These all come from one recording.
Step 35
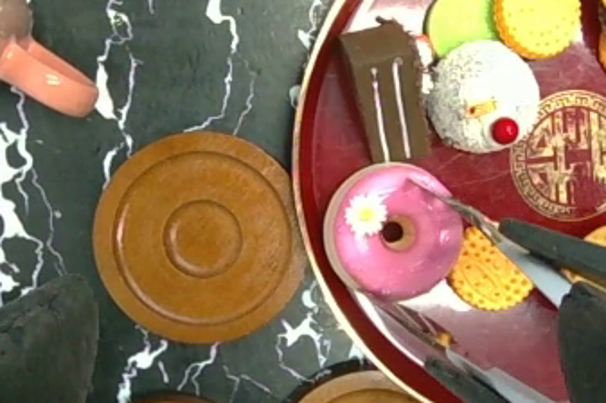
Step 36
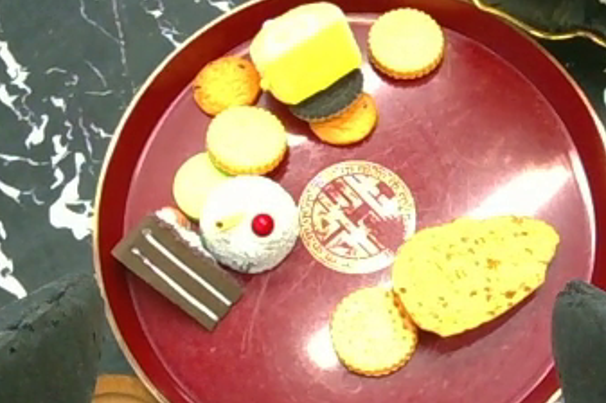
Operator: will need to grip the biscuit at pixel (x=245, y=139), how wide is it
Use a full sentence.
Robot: To fit around the biscuit at pixel (x=245, y=139), the fingers should spread 4.8 cm.
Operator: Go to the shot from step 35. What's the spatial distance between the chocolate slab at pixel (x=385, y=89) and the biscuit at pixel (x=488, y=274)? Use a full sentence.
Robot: A straight line from the chocolate slab at pixel (x=385, y=89) to the biscuit at pixel (x=488, y=274) would be 11.5 cm long.
